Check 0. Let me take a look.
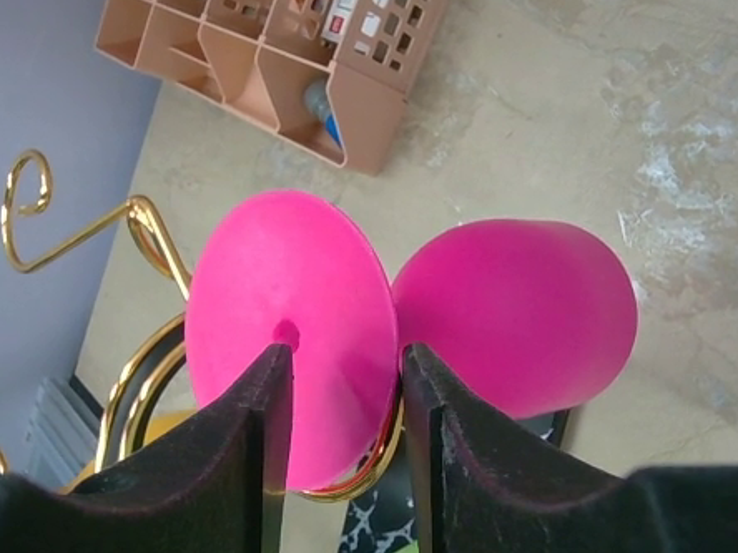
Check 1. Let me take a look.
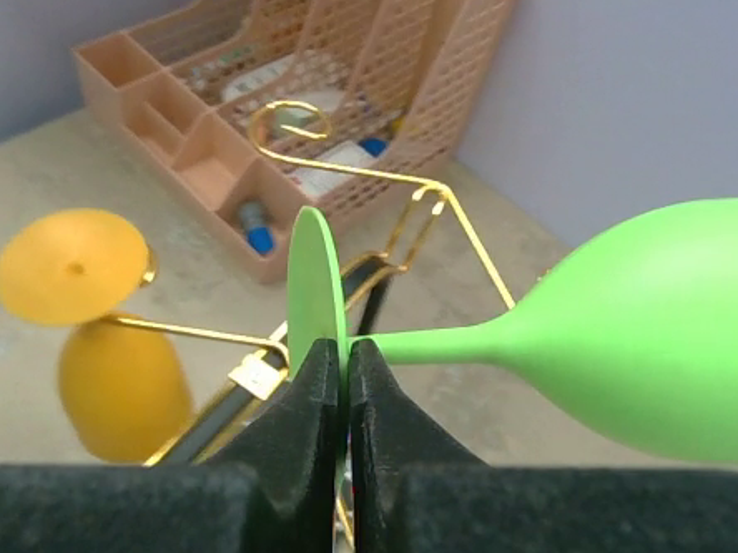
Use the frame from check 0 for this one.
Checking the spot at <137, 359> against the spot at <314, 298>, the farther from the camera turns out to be the spot at <137, 359>.
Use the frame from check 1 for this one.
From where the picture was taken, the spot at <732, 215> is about 17.9 cm away.
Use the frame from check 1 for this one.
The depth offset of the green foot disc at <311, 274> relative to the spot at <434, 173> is -65.7 cm.
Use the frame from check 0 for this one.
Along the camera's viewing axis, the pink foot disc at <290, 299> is 16.6 cm out.
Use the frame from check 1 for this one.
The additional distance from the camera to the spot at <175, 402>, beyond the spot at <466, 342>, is 24.9 cm.
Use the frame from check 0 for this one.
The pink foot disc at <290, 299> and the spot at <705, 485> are 13.7 cm apart.
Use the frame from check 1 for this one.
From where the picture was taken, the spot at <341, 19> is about 76.4 cm away.
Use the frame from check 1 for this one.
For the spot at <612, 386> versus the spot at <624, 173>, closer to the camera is the spot at <612, 386>.
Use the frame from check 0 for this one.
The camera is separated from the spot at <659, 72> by 40.2 cm.
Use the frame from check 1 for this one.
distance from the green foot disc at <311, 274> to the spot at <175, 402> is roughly 29.2 cm
